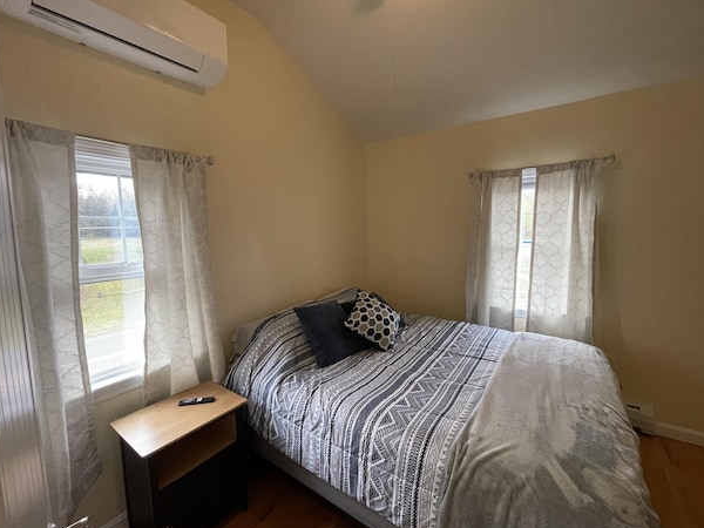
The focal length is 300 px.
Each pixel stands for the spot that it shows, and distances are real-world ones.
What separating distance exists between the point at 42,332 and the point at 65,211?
495mm

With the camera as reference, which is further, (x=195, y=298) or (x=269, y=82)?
(x=269, y=82)

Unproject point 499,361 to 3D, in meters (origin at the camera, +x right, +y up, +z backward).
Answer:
(0.87, -0.58, -1.73)

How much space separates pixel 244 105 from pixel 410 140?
1.60m

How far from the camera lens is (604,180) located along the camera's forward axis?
2.12m

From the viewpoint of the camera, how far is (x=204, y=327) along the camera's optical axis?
1.74m

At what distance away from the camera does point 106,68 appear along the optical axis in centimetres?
139

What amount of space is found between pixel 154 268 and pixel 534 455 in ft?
6.03

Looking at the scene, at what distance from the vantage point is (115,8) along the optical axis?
123 centimetres

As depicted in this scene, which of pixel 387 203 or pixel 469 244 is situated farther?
pixel 387 203

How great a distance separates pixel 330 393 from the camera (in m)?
1.47

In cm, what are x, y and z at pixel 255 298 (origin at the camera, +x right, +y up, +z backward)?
(-68, -25, -212)

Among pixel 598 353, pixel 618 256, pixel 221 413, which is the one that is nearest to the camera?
pixel 221 413

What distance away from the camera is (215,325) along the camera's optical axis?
1.75 metres

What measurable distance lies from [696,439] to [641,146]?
2057mm

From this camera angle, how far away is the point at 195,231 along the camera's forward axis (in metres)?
1.65

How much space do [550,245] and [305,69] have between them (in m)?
2.43

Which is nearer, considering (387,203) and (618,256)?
(618,256)

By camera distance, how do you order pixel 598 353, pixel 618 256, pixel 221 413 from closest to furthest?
pixel 221 413 → pixel 598 353 → pixel 618 256

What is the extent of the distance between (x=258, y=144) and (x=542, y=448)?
89.6 inches

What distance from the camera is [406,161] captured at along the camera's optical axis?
2961mm

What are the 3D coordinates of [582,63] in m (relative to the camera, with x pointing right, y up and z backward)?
(1.54, 1.33, -1.92)

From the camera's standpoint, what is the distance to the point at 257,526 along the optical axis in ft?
5.02
